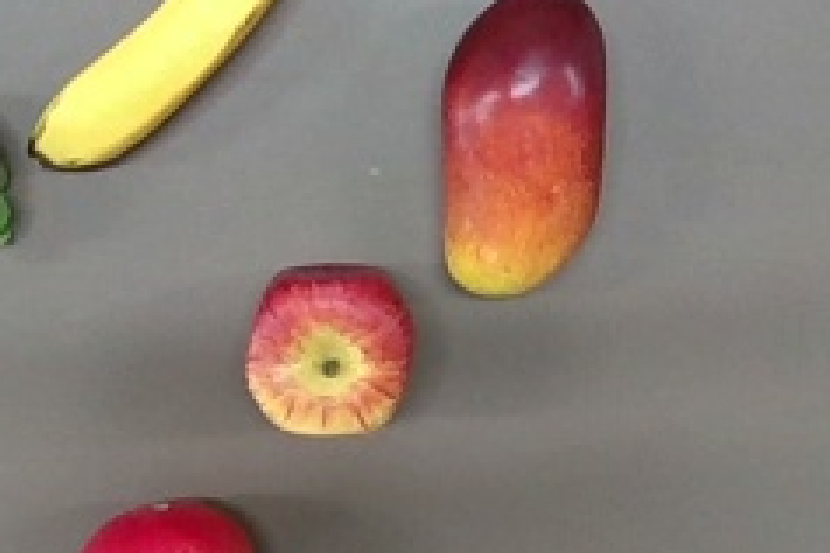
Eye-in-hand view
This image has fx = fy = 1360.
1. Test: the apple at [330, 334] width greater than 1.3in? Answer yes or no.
yes
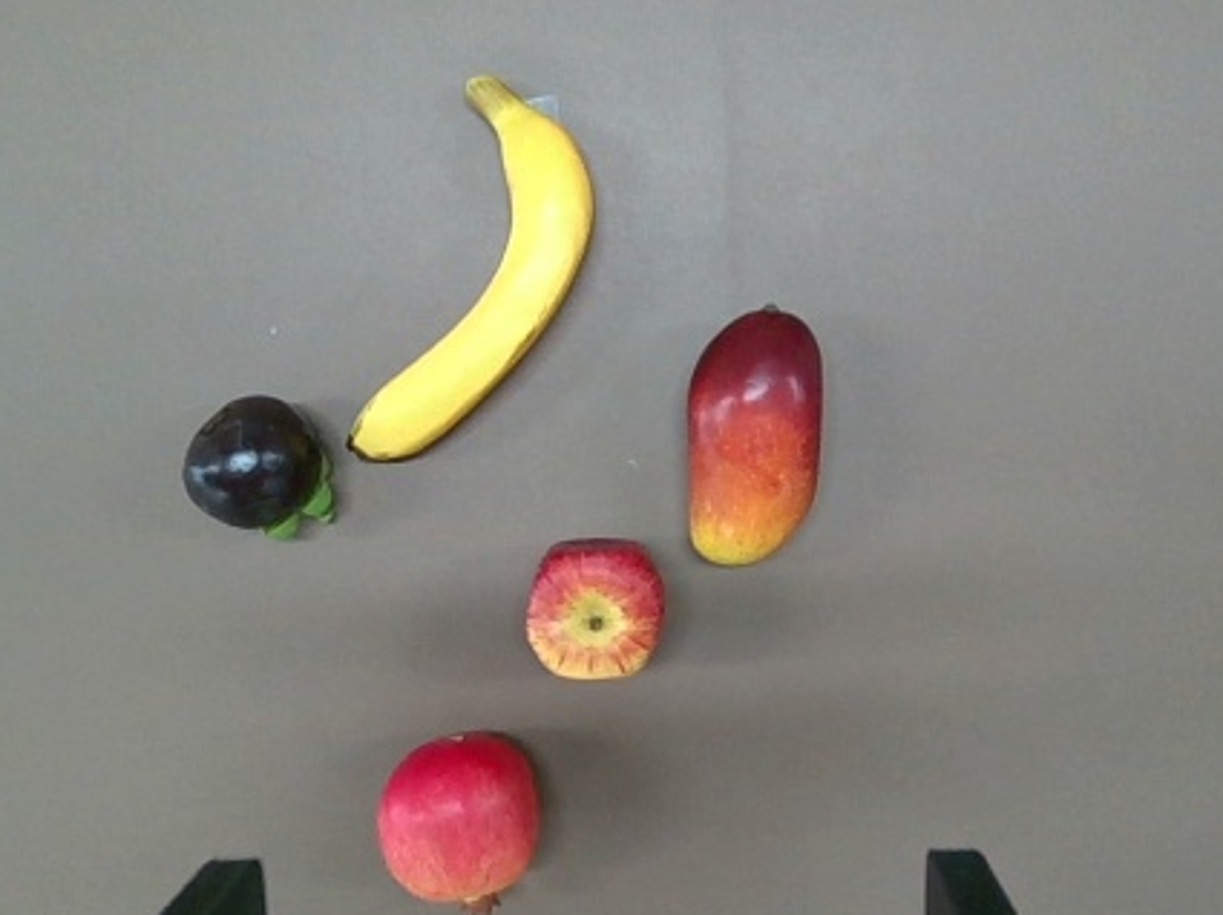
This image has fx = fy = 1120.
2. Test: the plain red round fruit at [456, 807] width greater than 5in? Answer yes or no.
no
